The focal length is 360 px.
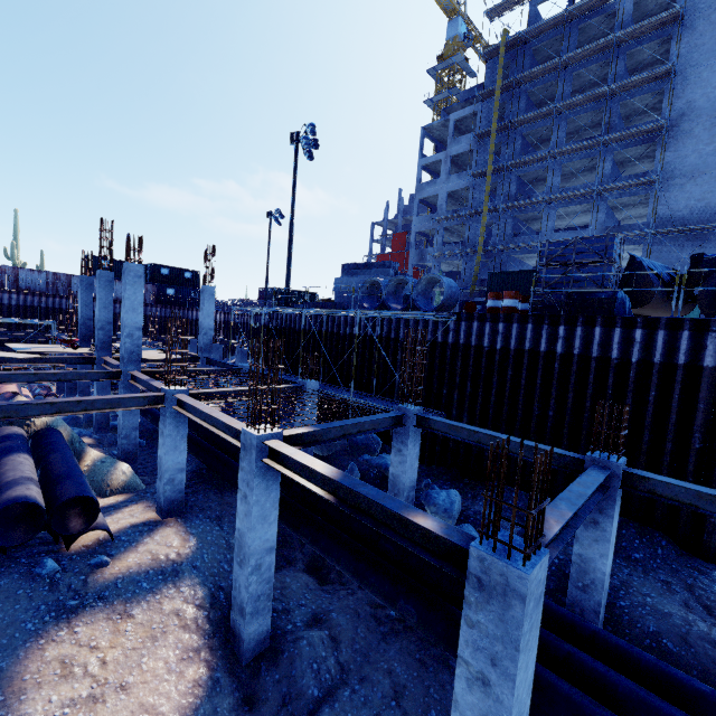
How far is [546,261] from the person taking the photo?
1283cm

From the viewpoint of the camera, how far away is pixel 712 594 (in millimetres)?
8383

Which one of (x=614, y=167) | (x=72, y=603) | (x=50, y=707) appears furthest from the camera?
(x=614, y=167)

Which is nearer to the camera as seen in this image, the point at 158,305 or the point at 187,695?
the point at 187,695

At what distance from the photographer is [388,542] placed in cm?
768

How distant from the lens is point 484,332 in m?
13.5

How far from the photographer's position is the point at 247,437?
7.09m

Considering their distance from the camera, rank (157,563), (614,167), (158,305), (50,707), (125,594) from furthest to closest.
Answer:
1. (158,305)
2. (614,167)
3. (157,563)
4. (125,594)
5. (50,707)

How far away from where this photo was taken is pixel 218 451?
13.6 metres

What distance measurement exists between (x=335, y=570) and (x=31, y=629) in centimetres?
682

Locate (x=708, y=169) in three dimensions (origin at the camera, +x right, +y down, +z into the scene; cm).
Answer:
(2579, -1386, 2633)

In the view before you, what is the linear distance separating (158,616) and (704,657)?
11.0m

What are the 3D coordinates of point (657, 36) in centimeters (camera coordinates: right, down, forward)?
(2373, -2551, 2839)

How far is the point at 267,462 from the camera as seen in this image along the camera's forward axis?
6.87 meters

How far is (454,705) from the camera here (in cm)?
392

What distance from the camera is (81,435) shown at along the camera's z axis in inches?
712

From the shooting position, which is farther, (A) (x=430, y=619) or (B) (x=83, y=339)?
(B) (x=83, y=339)

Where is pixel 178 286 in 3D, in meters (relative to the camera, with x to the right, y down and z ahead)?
(-22.51, -8.90, 44.88)

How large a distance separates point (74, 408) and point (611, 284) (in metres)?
16.1

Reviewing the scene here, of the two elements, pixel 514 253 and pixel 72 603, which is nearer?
pixel 72 603

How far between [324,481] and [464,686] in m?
3.03

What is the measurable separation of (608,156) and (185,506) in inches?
1565

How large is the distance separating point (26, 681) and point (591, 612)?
10300 millimetres
